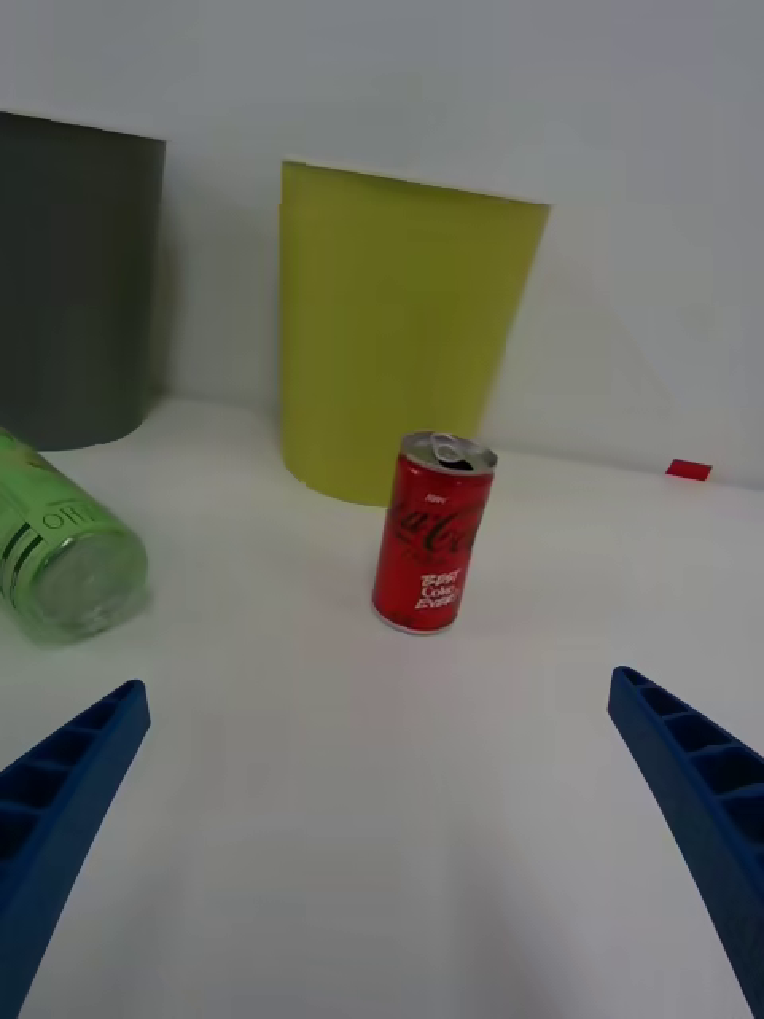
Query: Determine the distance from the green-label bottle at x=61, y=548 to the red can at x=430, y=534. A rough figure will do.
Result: Around 17 cm.
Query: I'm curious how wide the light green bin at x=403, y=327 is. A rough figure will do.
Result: Around 17 cm, I'd say.
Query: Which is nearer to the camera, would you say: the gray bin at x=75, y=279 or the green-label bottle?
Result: Looks like the green-label bottle.
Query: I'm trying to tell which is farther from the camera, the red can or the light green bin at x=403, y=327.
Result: The light green bin, by depth.
